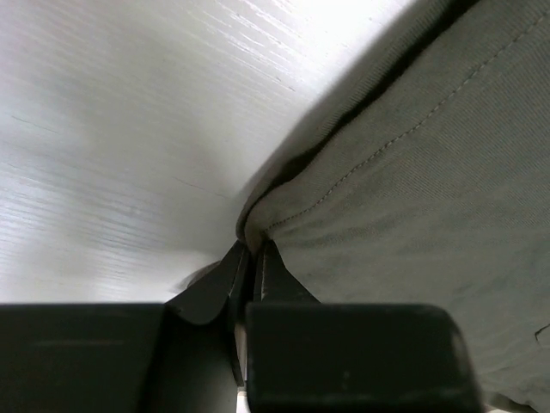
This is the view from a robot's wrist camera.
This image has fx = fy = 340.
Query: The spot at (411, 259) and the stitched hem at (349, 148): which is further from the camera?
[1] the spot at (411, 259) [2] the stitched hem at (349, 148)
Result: [1] the spot at (411, 259)
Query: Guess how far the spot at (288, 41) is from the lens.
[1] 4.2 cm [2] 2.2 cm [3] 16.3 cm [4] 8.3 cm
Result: [4] 8.3 cm
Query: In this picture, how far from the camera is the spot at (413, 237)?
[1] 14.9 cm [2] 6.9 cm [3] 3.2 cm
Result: [1] 14.9 cm
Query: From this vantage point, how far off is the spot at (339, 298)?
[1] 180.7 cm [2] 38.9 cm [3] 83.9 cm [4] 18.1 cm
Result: [4] 18.1 cm
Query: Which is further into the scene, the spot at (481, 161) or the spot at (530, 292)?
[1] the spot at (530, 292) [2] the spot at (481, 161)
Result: [1] the spot at (530, 292)
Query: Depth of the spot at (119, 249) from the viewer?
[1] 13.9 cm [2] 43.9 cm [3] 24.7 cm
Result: [1] 13.9 cm
